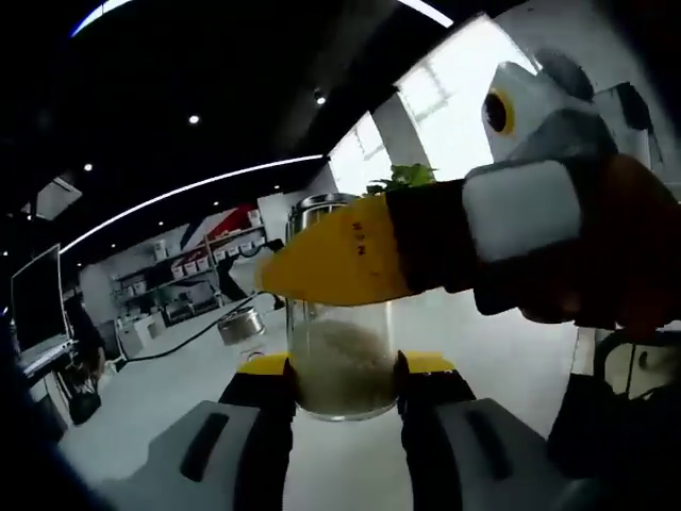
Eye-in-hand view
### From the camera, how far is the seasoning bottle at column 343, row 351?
Approximately 0.08 m.

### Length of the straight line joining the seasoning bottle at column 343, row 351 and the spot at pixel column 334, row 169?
Approximately 4.60 m.

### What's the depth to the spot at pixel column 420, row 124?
Approximately 2.33 m.

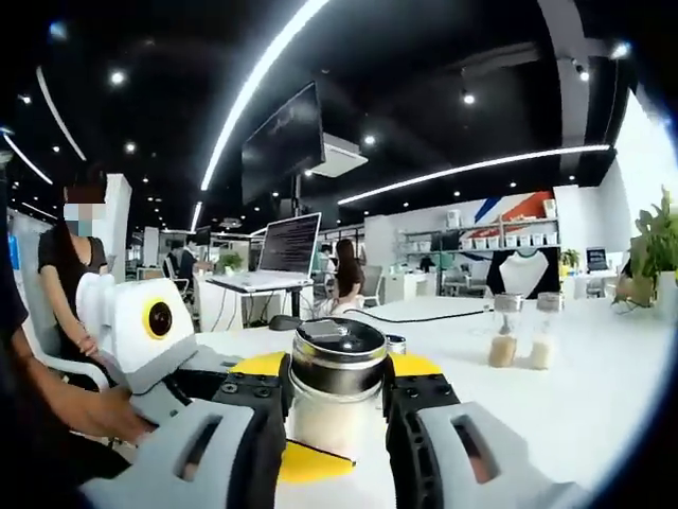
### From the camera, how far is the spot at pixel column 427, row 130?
Approximately 2.81 m.

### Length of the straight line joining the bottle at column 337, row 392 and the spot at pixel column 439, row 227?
Approximately 5.70 m.

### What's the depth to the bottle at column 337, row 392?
Approximately 0.08 m.

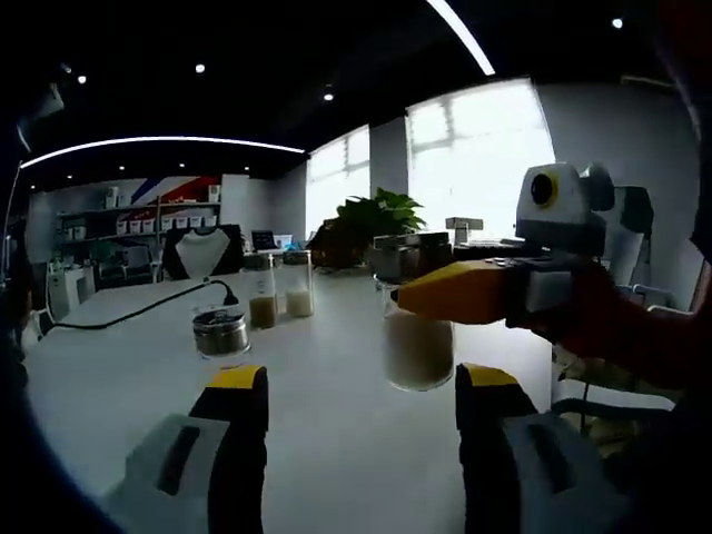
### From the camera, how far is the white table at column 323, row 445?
Approximately 0.13 m.

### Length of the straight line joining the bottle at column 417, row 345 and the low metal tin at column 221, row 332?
Approximately 0.13 m.

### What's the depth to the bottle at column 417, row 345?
Approximately 0.11 m.

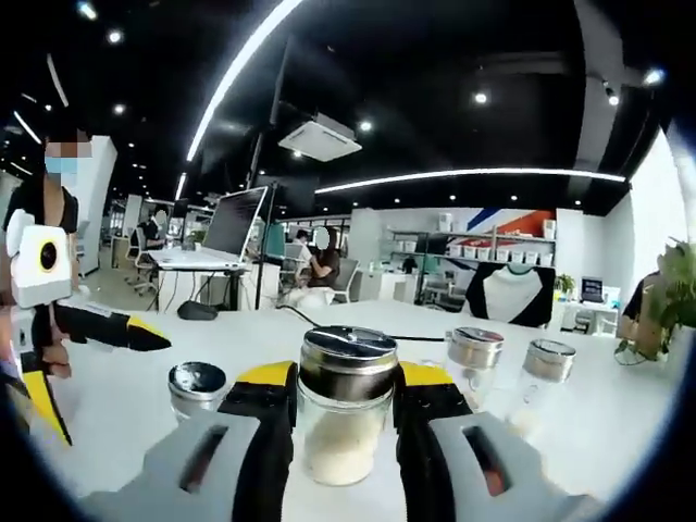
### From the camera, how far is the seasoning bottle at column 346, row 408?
Approximately 0.08 m.

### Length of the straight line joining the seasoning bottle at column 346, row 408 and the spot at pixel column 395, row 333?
Approximately 0.52 m.

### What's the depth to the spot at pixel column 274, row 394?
Approximately 0.07 m.

